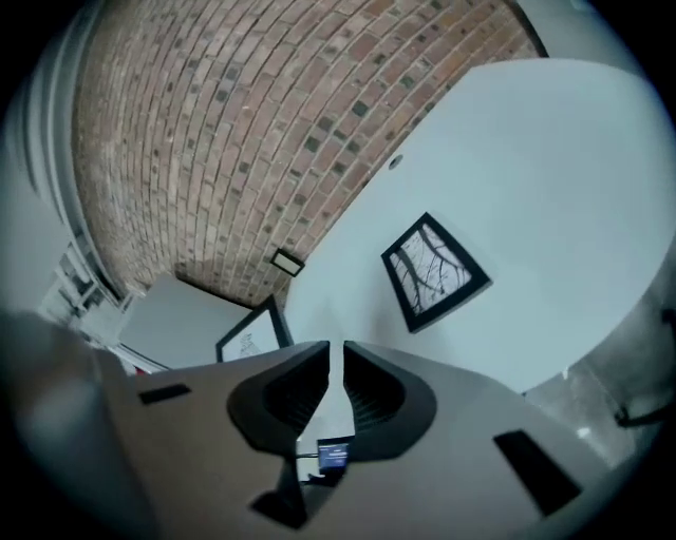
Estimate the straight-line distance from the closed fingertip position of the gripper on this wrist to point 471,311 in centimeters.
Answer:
16.1

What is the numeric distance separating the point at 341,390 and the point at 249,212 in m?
0.68

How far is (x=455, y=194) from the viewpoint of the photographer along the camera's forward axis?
0.21 meters

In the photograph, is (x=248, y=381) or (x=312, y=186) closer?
(x=248, y=381)

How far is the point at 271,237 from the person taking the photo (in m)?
0.69

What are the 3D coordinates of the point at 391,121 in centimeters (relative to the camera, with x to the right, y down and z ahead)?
(17.9, -46.4, 39.5)

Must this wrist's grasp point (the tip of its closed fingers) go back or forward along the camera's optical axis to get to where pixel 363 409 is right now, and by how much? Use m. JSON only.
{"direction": "back", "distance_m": 0.031}

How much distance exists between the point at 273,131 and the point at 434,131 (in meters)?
0.48

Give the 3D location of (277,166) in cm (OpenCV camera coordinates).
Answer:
(-20.3, -34.7, 48.5)

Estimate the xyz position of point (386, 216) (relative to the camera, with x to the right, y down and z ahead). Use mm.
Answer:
(118, -115, 357)

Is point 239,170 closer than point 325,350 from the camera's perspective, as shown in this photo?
No

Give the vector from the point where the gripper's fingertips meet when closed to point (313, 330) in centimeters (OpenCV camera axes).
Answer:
(-5.5, 12.7, 31.5)

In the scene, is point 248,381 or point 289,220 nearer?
point 248,381

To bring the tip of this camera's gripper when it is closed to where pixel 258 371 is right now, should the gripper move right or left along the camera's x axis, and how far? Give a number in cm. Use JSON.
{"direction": "left", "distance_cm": 2.8}

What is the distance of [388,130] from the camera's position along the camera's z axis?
0.41 m

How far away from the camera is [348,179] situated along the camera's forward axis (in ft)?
1.75

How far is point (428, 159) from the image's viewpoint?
294 mm

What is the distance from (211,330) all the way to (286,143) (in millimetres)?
989

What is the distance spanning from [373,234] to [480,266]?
0.834 ft

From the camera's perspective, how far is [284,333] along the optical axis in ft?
0.59

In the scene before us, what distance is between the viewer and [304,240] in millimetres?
709

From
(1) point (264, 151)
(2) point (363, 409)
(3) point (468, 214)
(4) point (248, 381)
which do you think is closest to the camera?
(4) point (248, 381)

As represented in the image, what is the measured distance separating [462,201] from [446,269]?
11.7 centimetres

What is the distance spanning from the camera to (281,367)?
6.6cm

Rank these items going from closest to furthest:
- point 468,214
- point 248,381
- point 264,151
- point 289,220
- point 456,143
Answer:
point 248,381, point 468,214, point 456,143, point 264,151, point 289,220

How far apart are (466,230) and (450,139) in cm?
25.1

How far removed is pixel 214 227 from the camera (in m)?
0.63
